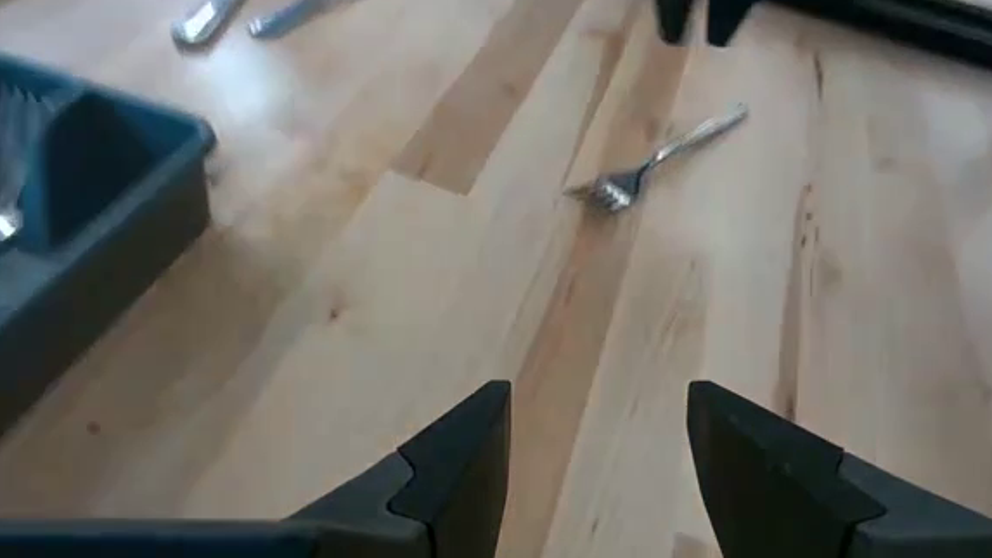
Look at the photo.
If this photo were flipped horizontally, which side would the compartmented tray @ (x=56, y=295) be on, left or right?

right

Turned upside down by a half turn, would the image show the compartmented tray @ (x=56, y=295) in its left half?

no

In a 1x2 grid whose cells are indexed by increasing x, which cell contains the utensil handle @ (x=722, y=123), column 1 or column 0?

column 1

